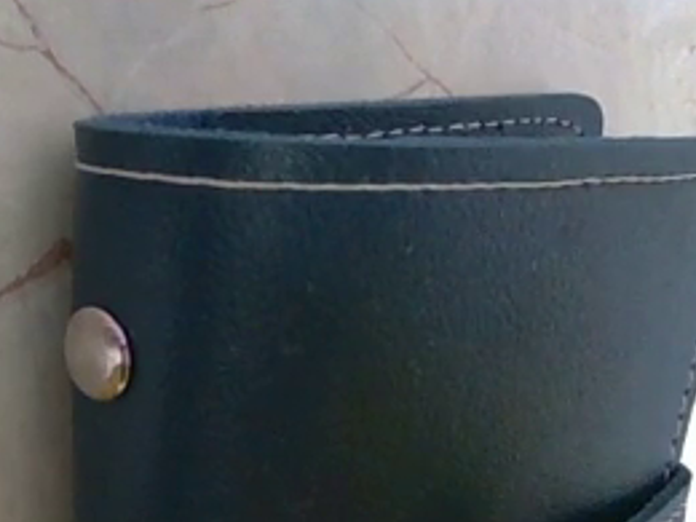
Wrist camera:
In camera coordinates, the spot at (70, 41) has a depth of 0.079 meters.
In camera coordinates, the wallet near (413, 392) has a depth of 0.085 meters.
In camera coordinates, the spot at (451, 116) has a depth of 0.107 meters.
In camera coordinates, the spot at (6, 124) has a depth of 0.075 meters.
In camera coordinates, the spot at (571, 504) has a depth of 0.107 meters.
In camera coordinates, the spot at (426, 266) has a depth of 0.082 meters.
